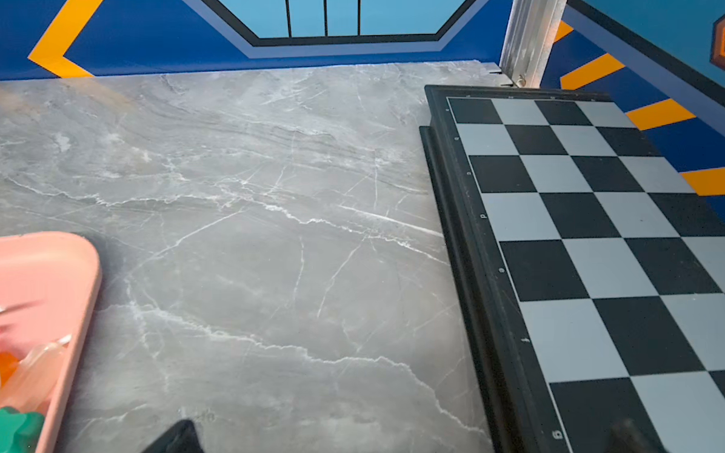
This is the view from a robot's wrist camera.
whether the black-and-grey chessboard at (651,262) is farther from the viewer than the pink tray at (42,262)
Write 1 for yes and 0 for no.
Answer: 0
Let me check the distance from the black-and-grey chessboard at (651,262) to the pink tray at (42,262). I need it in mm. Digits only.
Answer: 321
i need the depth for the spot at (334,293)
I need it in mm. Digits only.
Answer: 231
